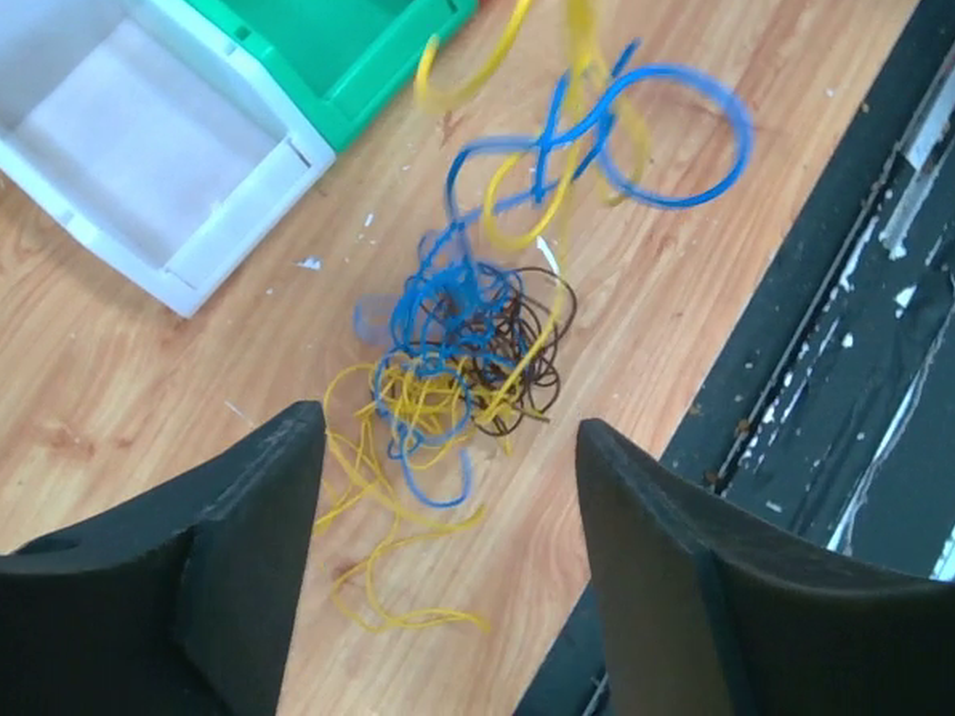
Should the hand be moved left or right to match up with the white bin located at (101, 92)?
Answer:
left
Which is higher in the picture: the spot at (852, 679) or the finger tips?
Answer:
the finger tips
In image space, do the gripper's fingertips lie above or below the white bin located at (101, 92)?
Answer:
below
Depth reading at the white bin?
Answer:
around 412 millimetres
